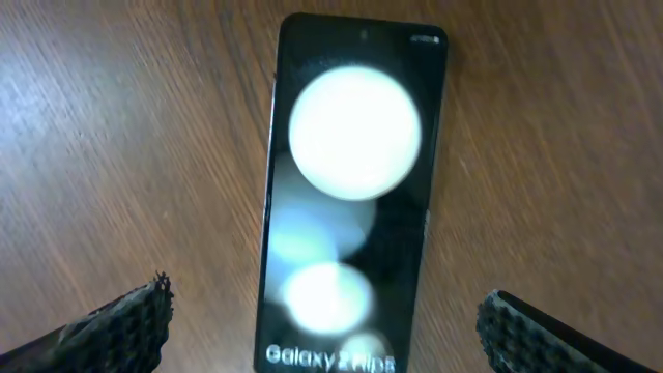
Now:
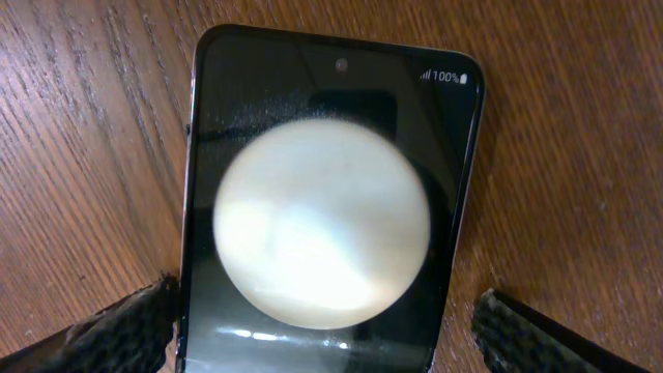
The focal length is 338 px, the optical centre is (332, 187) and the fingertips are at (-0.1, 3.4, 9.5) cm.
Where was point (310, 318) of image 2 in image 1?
[346, 191]
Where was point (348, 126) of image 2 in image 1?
[368, 68]
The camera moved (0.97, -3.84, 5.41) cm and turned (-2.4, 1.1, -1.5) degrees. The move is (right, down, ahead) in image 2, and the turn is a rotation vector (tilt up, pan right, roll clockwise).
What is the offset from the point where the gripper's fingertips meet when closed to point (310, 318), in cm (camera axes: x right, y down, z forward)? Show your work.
Same point in image 1: (346, 191)
Lens distortion: small
With the camera's turn undone = (346, 191) rotated by (2.4, -1.1, 1.5) degrees = (340, 177)
Parallax in y = 177 - 318 = -141 px
Pixels from centre = 177 - 187 = -10 px
Depth = (focal length * move down - pixels from centre * move ahead) / parallax = (338 * (-3.84) - (-10) * 5.41) / (-141) = (-1297.92 - (-54.1)) / (-141) = -1243.82 / (-141) = 8.8 cm
Right of the camera = (x - centre x) * depth / focal length = (310 - 332) * 8.8 / 338 = -0.6 cm
Down from the camera = (y - centre y) * depth / focal length = (318 - 187) * 8.8 / 338 = 3.4 cm
Offset = (right, down, depth) - fingertips = (-0.6, 3.4, 8.8) - (-0.1, 3.4, 9.5) = (-0.5, 0.0, -0.7) cm
Between the fingers? yes
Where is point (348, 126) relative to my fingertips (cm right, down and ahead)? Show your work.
Same point in image 1: (368, 68)
Lens distortion: small
With the camera's turn undone = (368, 68) rotated by (2.4, -1.1, 1.5) degrees = (365, 53)
Parallax in y = 53 - 126 = -73 px
Pixels from centre = 53 - 187 = -134 px
Depth = (focal length * move down - pixels from centre * move ahead) / parallax = (338 * (-3.84) - (-134) * 5.41) / (-73) = (-1297.92 - (-724.94)) / (-73) = -572.98 / (-73) = 7.8 cm
Right of the camera = (x - centre x) * depth / focal length = (348 - 332) * 7.8 / 338 = 0.4 cm
Down from the camera = (y - centre y) * depth / focal length = (126 - 187) * 7.8 / 338 = -1.4 cm
Offset = (right, down, depth) - fingertips = (0.4, -1.4, 7.8) - (-0.1, 3.4, 9.5) = (0.5, -4.8, -1.7) cm
Between the fingers? no
